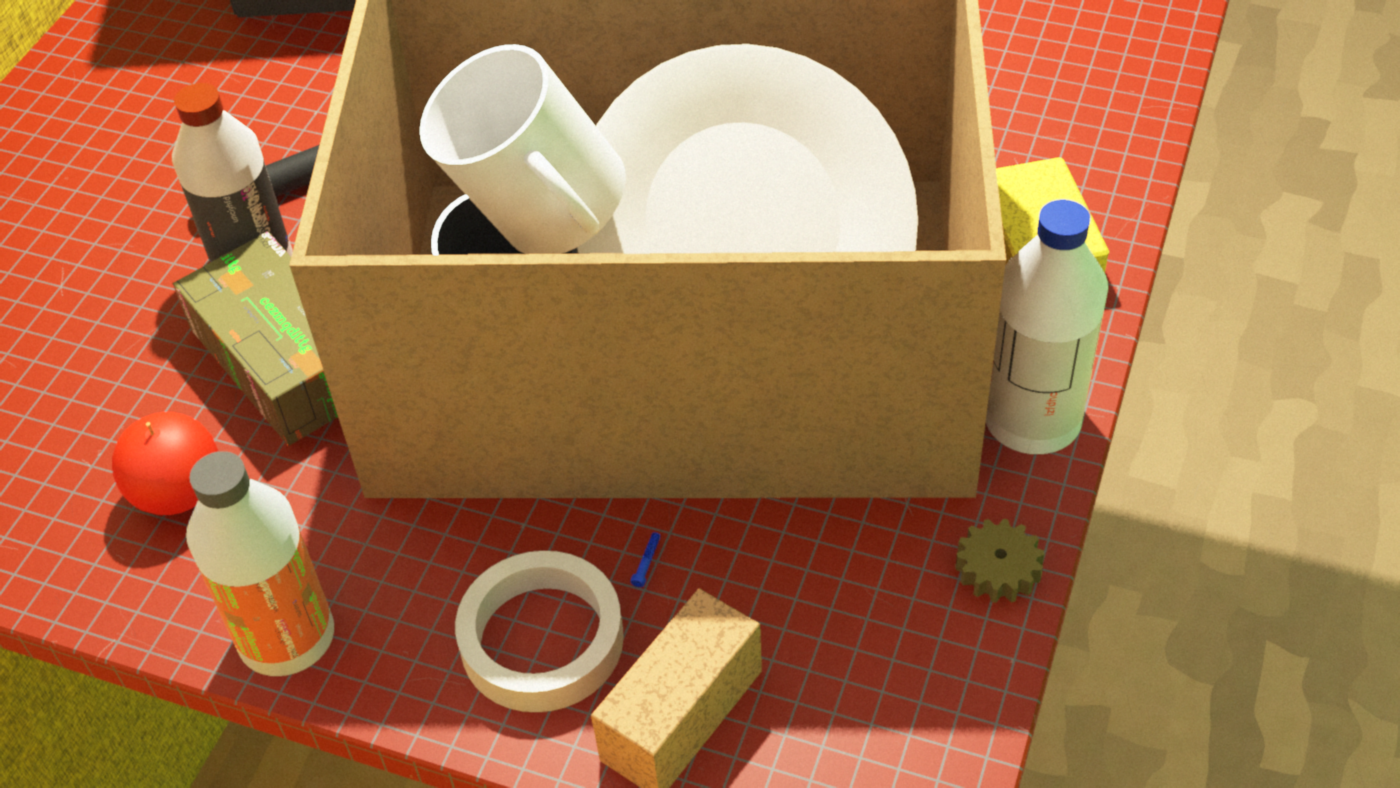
From the viewpoint of this photo, the mug near <534, 169> is one hundred centimetres away.
The camera is separated from the box near <678, 692> by ninety-nine centimetres.
The bottle near <223, 175> sits one hundred twenty centimetres from the camera.
In this image, the depth of point <1026, 406> is roughly one hundred twelve centimetres.
Measured from the camera, point <995, 363> is one hundred twelve centimetres away.
Of point <210, 661> and point <1248, 447>, the lower depth value goes to point <210, 661>.
